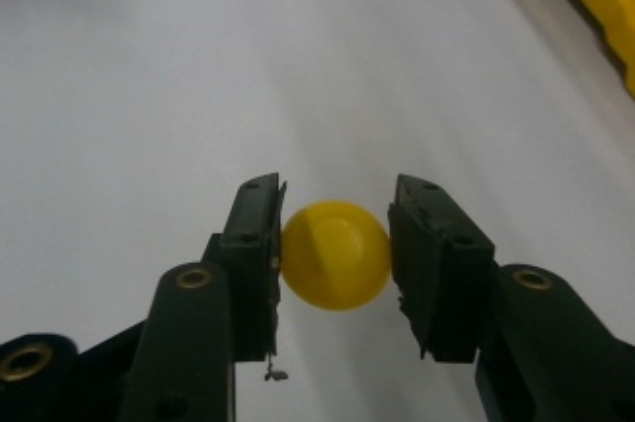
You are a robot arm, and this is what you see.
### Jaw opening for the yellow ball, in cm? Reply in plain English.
The yellow ball measures 2.2 centimeters across.

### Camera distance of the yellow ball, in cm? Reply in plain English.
The distance between the camera and the yellow ball comes out to 8.7 centimeters.

